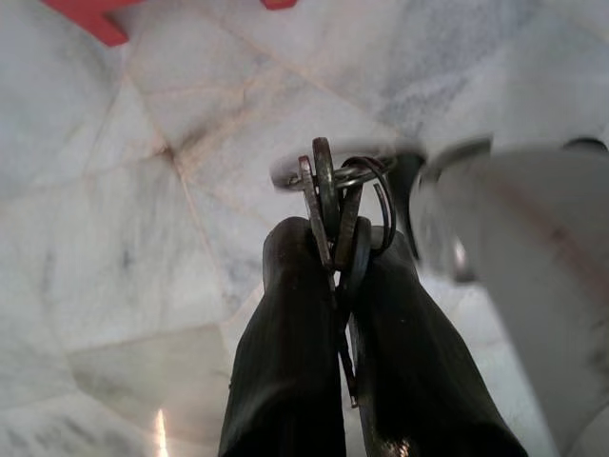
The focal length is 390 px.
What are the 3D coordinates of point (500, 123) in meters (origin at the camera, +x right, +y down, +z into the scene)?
(0.283, -0.155, 0.561)

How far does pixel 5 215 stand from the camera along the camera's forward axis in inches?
28.63

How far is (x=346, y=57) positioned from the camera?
1.870ft

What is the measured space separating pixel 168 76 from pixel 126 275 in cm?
36.5

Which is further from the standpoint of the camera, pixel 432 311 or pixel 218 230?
pixel 218 230

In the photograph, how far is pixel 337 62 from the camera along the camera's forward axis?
1.881 ft

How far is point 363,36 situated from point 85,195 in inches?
21.50

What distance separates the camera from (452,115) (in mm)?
567

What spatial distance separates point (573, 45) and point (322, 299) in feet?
2.126

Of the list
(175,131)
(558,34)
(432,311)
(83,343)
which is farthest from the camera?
(83,343)

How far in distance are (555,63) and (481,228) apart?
0.509 meters

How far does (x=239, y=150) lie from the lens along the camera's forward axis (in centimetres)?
62.4

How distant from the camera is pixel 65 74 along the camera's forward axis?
2.092ft

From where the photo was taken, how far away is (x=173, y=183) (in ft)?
2.151

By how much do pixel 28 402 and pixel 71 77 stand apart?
0.698 meters

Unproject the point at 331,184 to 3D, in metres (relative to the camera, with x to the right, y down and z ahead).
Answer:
(0.005, -0.009, 0.080)

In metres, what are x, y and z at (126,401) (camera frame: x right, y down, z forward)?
(-0.374, 0.356, 0.792)

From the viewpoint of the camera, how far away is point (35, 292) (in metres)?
0.762

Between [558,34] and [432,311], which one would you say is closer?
[432,311]

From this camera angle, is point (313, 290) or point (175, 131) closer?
point (313, 290)

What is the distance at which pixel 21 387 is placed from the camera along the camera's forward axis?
2.731ft

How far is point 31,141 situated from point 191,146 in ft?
0.989

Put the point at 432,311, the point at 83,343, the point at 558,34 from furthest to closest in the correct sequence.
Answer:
1. the point at 83,343
2. the point at 558,34
3. the point at 432,311
